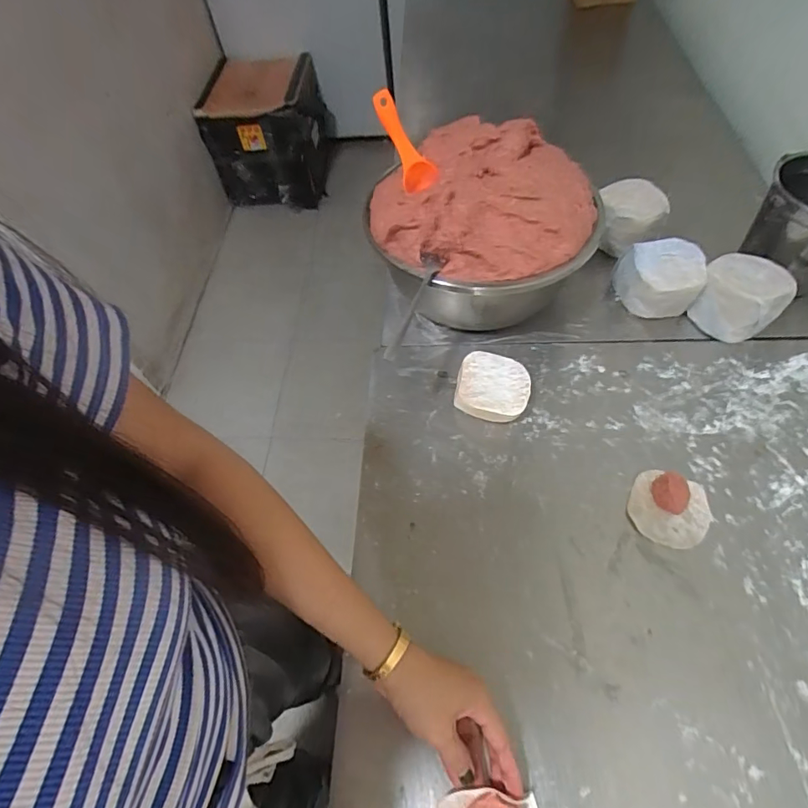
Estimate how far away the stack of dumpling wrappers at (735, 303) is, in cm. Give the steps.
Edges: (762, 257), (723, 342)
Real size ≈ 11.5 cm
Apparent size = √((762 − 723)² + (342 − 257)²) = 94 px
Focal length ≈ 480 px
Distance from the camera = focal length × real size ÷ apparent size = 480 × 11.5 ÷ 94 = 58.7 cm
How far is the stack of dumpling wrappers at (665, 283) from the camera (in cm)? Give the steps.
Edges: (612, 278), (706, 278)
Real size ≈ 12.2 cm
Apparent size = 706 − 612 = 94 px
Distance from the camera = focal length × real size ÷ apparent size = 480 × 12.2 ÷ 94 = 62.3 cm
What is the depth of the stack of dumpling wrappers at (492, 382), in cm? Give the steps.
Edges: (457, 377), (530, 397)
Real size ≈ 9.0 cm
Apparent size = √((530 − 457)² + (397 − 377)²) = 76 px
Distance from the camera = focal length × real size ÷ apparent size = 480 × 9.0 ÷ 76 = 56.8 cm
